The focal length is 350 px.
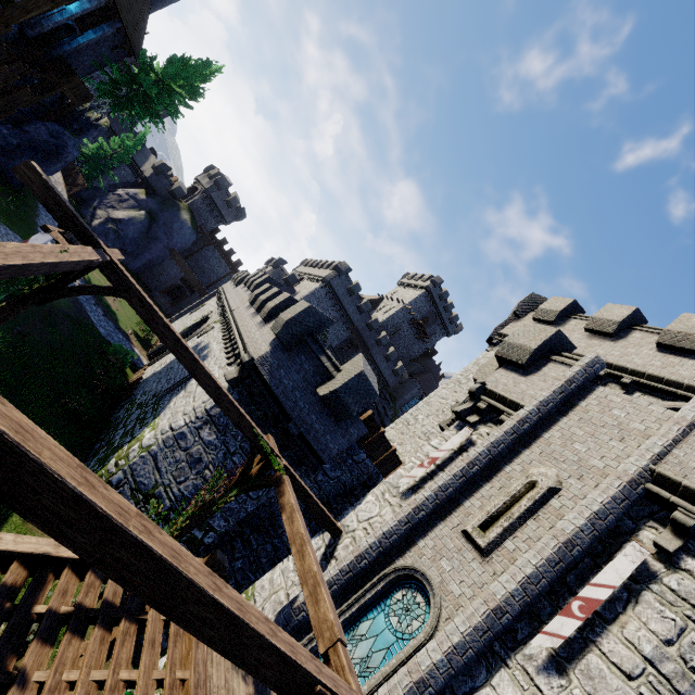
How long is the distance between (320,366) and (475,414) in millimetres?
5785

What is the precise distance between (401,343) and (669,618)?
181ft

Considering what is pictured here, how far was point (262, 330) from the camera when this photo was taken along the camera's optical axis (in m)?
16.4

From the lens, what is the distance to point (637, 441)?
27.9ft

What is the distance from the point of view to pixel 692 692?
539 centimetres

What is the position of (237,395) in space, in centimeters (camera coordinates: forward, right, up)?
(1373, -436, -191)

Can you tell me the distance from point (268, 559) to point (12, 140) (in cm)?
3264

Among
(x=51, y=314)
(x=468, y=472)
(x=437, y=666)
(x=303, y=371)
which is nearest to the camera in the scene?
(x=437, y=666)

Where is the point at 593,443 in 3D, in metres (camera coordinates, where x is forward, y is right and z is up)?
(9.00, 6.37, -2.49)

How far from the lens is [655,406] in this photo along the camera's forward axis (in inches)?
354

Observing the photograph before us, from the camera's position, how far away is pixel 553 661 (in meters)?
6.21

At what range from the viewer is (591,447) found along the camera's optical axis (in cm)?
893

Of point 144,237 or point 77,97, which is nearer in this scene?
point 77,97

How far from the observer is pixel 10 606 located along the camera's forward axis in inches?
217

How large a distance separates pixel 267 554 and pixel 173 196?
4825 cm

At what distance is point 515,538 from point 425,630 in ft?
9.34

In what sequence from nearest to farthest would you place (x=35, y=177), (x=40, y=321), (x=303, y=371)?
1. (x=35, y=177)
2. (x=303, y=371)
3. (x=40, y=321)

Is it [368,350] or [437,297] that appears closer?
[368,350]

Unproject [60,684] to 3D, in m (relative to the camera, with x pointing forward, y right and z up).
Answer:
(4.94, -4.08, -4.79)

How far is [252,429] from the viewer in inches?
343

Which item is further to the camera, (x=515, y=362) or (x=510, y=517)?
(x=515, y=362)

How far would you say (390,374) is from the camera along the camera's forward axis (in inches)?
2142

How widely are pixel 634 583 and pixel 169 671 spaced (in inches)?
329
